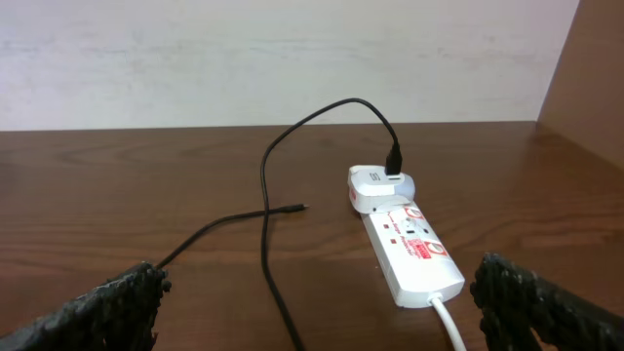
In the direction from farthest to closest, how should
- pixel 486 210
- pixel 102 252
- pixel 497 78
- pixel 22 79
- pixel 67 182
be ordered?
1. pixel 497 78
2. pixel 22 79
3. pixel 67 182
4. pixel 486 210
5. pixel 102 252

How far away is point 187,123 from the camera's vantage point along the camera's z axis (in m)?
0.596

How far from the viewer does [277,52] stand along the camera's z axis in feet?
1.786

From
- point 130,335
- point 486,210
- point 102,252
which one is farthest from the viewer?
point 486,210

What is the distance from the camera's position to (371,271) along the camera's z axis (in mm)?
312

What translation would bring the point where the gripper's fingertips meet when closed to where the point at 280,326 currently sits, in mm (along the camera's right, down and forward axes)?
(-24, 91, 167)

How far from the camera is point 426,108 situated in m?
0.629

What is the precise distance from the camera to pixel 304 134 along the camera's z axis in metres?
0.591

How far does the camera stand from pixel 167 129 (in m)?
0.597

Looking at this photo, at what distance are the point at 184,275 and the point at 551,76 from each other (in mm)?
737

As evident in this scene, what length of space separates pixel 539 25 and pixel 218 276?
2.217 feet

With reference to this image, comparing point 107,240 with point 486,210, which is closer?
point 107,240

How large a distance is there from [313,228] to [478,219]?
0.664ft

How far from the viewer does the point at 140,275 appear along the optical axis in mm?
86

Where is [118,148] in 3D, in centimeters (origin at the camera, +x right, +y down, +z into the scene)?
(-32.0, -4.3, 52.7)

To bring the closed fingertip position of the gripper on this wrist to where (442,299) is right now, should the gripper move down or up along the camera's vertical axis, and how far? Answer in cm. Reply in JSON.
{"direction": "down", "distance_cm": 7.4}

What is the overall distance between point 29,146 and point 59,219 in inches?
10.05

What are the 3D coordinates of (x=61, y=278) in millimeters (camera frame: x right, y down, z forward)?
(-235, 99, 298)

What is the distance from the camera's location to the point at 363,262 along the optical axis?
32.2 cm

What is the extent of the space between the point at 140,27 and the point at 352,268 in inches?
19.38

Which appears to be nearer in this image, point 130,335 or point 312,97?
point 130,335

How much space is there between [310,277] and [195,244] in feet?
0.430

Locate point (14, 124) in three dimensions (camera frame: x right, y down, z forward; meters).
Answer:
(-0.531, -0.090, 0.565)

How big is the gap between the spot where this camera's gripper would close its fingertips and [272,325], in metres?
0.193

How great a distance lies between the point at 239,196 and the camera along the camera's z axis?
0.419 metres

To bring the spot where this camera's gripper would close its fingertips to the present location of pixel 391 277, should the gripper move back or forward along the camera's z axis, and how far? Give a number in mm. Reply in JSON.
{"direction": "forward", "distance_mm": 195}

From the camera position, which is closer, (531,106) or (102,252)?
(102,252)
